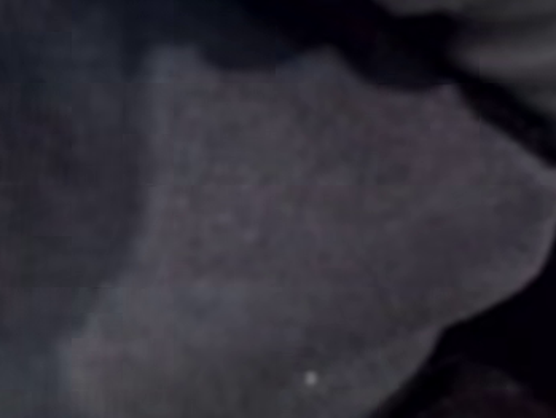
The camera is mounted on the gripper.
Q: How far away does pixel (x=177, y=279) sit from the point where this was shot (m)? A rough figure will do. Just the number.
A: 0.07
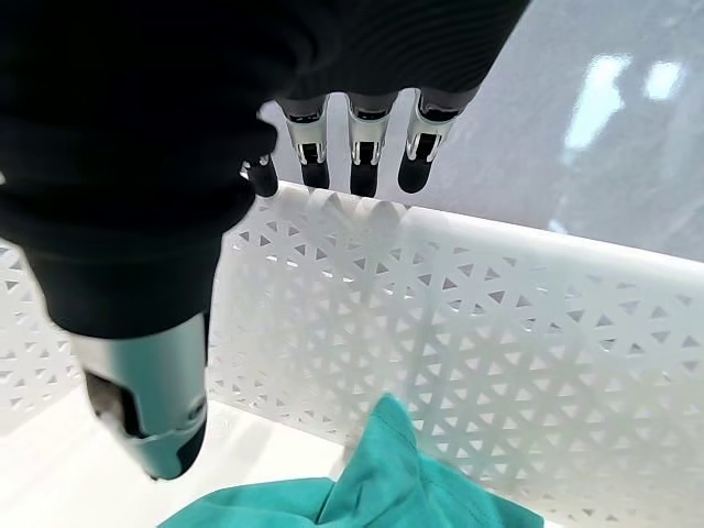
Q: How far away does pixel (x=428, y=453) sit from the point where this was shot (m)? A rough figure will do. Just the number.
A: 0.20
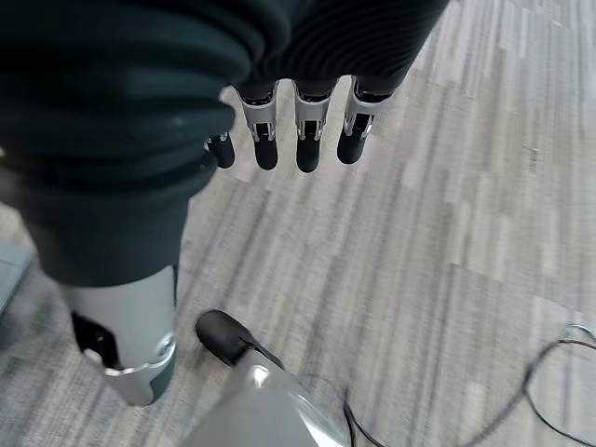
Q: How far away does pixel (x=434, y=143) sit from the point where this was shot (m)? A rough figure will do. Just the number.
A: 0.70
